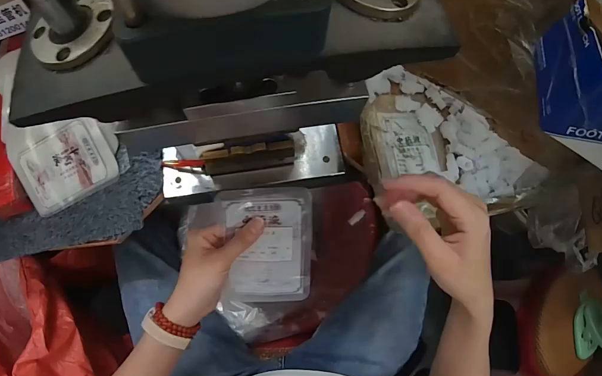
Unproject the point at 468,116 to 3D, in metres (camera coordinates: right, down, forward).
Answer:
(0.224, -0.089, 0.439)

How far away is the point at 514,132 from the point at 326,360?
1.333 ft

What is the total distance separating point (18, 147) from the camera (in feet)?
1.19

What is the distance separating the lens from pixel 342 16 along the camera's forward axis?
0.18m

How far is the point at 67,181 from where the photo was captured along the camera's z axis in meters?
0.39

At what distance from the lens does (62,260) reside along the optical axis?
0.61 meters

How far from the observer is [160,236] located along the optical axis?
56.9 cm

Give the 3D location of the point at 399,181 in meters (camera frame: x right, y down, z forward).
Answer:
(0.071, -0.004, 0.255)

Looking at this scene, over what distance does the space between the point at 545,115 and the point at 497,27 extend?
89mm

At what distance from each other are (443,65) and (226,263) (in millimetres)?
293

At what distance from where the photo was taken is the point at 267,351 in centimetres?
59.0

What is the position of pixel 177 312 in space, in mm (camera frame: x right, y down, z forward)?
(-124, 131, 350)

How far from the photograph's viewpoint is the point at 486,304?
0.28 m

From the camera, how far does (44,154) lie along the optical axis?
0.38 m

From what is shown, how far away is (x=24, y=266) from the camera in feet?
1.69
